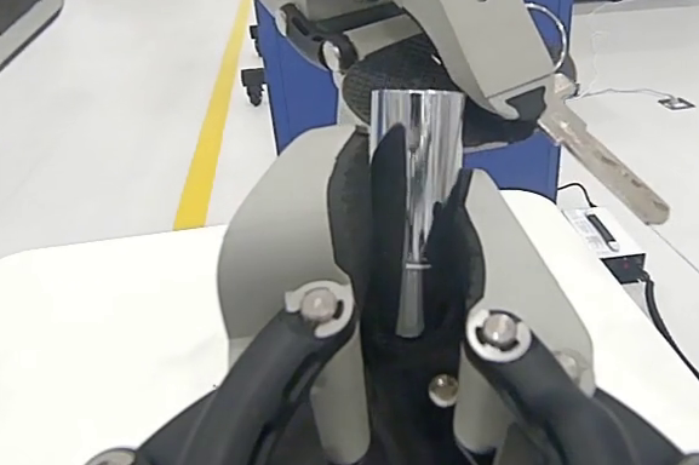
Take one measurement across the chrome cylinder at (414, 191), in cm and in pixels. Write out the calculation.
Physical span ≈ 4.9 cm
Opposite edges: (412, 337), (417, 90)
Span in pixels = sqrt((417 - 412)^2 + (337 - 90)^2) = 247 px
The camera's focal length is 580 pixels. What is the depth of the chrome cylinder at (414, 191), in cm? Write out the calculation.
Depth = focal length * physical span / span in pixels = 580 * 4.9 / 247 = 11.5 cm
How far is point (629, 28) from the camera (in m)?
3.83
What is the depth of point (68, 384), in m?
0.43
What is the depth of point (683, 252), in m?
1.67
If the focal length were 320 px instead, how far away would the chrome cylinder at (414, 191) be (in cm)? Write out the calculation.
Depth = focal length * physical span / span in pixels = 320 * 4.9 / 247 = 6.3 cm
